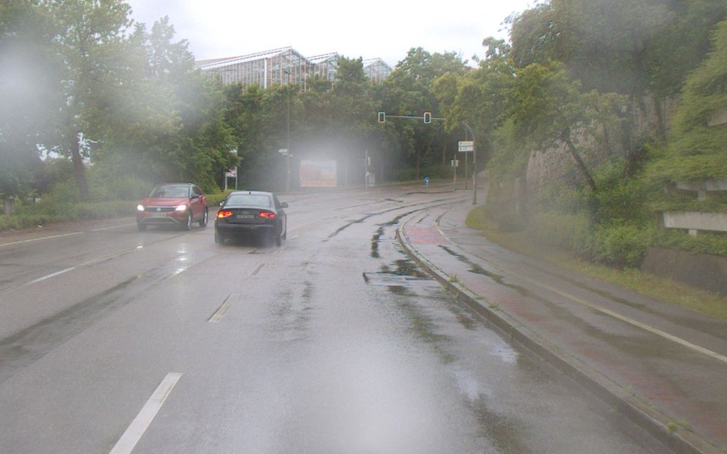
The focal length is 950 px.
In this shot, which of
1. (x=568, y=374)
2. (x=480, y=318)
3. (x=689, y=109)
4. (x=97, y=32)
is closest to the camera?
(x=568, y=374)

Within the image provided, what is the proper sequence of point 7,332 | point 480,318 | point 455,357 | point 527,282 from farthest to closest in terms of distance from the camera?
point 527,282, point 480,318, point 7,332, point 455,357

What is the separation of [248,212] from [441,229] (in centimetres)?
1045

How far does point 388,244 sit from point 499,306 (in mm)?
14855

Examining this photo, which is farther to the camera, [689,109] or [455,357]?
[689,109]

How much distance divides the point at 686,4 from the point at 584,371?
69.3 feet

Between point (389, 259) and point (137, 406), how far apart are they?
14.5m

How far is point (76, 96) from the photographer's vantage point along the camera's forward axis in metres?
38.2

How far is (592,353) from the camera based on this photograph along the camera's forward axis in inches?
336

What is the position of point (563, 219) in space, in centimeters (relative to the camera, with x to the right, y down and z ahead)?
(490, -17, 2352)

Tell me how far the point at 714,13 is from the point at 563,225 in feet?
19.5

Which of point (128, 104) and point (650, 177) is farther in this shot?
point (128, 104)

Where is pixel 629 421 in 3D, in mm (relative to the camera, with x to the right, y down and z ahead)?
(1817, 1264, 6624)

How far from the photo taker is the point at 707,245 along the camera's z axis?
1459 cm

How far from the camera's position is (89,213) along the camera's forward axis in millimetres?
35545

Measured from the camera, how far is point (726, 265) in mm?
13735

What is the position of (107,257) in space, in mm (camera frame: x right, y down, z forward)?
(-5293, 600, 19470)

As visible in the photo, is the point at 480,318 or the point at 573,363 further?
the point at 480,318

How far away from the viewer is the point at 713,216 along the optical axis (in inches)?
581

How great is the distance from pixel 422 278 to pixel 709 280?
15.7ft

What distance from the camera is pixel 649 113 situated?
34484 mm

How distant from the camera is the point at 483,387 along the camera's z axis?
746 cm

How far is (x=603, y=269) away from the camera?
56.3ft
